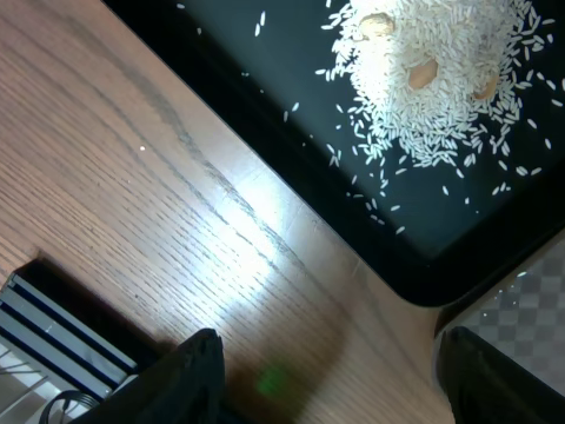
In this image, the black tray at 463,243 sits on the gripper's right.
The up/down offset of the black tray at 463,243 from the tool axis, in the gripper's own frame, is 2.0 inches down.
